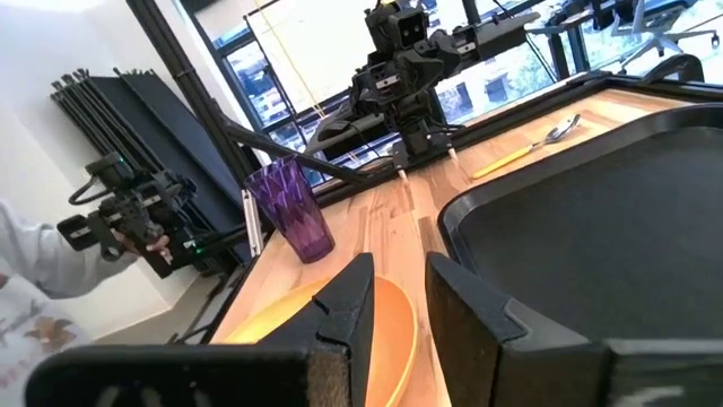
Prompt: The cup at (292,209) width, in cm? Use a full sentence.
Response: From the image, the width of the cup at (292,209) is estimated at 7.3 centimeters.

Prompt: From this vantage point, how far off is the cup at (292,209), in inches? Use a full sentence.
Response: The range from the camera to the cup at (292,209) is 21.5 inches.

